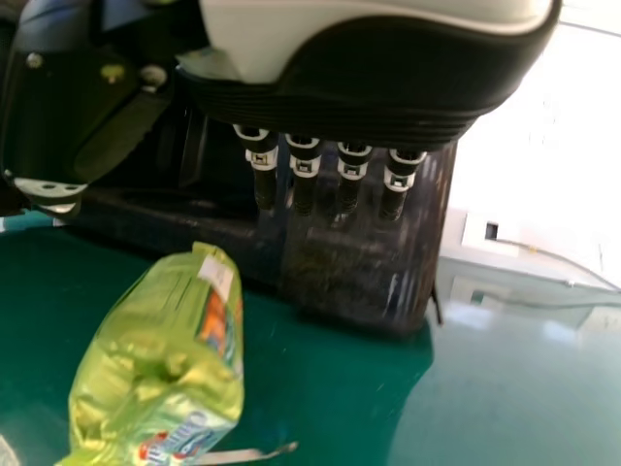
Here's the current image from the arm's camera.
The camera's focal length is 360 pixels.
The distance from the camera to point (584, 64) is 61.5 cm.
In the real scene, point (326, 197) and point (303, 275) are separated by 5.4 cm, point to point.
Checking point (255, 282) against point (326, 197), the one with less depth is point (326, 197).
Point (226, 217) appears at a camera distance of 29.4 cm.
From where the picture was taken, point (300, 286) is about 24.1 cm away.
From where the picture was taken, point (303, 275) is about 24.0 cm away.
